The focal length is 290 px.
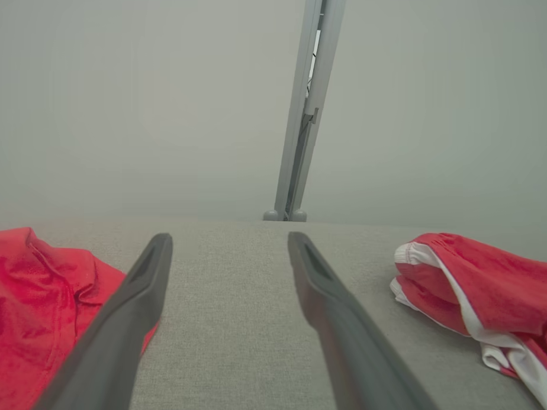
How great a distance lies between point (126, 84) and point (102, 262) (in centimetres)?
44.6

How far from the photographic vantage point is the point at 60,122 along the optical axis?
1.970 feet

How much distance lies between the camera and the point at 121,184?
27.05 inches

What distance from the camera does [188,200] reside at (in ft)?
2.40

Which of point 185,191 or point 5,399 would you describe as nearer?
point 5,399

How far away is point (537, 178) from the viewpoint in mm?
828

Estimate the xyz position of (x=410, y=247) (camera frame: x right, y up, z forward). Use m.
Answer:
(0.138, -0.043, 0.309)

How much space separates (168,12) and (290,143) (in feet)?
1.21

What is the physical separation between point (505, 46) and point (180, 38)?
0.68m

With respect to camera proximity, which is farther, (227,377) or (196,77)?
(196,77)

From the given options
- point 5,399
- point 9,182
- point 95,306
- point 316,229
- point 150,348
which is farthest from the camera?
point 9,182

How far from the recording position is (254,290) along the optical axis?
0.32m

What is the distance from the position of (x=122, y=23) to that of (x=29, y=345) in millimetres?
592

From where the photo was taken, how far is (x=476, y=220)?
874 millimetres

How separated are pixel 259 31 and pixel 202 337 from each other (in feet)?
1.89

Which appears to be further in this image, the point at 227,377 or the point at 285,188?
the point at 285,188

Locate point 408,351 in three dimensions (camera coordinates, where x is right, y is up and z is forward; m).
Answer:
(0.127, -0.138, 0.278)

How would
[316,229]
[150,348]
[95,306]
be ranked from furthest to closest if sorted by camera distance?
[316,229] > [95,306] > [150,348]

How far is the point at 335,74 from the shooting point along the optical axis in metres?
0.66

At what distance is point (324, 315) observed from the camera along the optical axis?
0.245 ft

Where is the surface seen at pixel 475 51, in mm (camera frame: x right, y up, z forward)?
(428, 327, 666)

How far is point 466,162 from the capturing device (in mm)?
787

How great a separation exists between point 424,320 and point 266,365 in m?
0.18
